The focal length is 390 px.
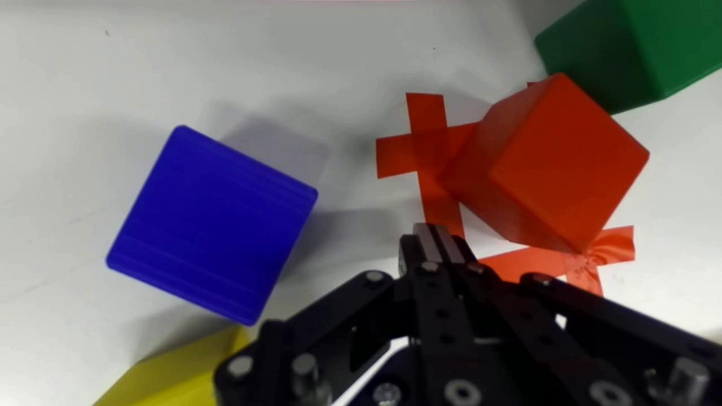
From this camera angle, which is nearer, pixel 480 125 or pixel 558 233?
pixel 558 233

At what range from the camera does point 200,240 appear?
0.120m

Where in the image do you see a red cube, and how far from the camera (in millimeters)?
(564, 163), 137 millimeters

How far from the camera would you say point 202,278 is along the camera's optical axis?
120mm

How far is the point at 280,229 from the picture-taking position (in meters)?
0.124

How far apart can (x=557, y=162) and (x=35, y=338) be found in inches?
8.43

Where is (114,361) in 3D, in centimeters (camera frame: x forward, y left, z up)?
(16.2, 10.1, -6.7)

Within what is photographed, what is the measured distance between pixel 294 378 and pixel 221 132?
0.392 ft

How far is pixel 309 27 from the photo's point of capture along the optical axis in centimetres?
17.7

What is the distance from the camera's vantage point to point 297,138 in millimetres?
175

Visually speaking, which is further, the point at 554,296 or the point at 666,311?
the point at 666,311

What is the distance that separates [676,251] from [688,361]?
153 millimetres

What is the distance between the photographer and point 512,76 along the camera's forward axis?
0.631 feet

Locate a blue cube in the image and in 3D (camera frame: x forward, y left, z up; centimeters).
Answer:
(211, 225), at (12.1, 4.5, -0.7)

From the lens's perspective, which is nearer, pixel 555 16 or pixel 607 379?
pixel 607 379

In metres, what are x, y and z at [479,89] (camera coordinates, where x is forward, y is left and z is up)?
(0.189, -0.061, 0.056)

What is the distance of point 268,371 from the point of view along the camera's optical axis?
80 mm

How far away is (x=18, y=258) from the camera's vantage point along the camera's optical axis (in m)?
0.157

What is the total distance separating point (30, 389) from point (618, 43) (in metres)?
0.274
